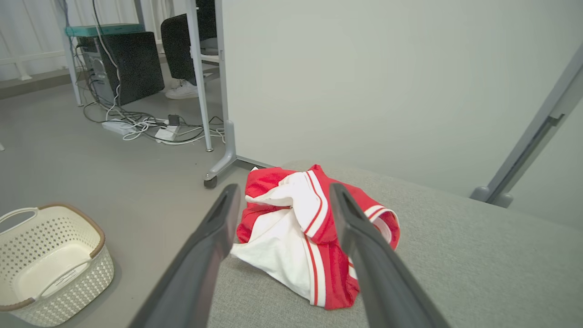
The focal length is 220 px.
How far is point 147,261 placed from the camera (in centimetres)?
62.7

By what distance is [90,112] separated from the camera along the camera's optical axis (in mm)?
1410

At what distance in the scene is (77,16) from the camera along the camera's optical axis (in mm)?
1362

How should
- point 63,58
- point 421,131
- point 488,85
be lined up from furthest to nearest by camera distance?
point 63,58
point 421,131
point 488,85

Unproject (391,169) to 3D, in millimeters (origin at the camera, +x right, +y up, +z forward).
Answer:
(352, -45, 778)

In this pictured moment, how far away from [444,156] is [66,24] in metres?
1.950

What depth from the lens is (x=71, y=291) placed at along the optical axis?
464mm

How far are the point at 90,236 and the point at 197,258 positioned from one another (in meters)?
0.763

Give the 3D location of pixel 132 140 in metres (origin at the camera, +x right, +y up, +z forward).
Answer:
(-0.818, 0.081, 1.166)

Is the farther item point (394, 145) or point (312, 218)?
point (394, 145)

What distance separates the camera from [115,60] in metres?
1.331

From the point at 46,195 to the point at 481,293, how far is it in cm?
126.3

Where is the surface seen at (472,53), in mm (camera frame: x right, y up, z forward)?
(457, 259, 544)

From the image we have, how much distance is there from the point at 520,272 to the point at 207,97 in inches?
68.48

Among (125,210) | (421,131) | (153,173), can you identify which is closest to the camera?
(421,131)

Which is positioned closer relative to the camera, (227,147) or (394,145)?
(394,145)

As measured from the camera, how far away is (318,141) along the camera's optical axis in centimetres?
83.4

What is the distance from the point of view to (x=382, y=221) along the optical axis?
285 mm

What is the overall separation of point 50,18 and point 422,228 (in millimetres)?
2441

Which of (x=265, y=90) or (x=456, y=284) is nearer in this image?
(x=456, y=284)

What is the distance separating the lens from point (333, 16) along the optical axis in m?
0.619

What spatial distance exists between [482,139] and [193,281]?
81.4cm

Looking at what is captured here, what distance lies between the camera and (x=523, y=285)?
0.846 ft
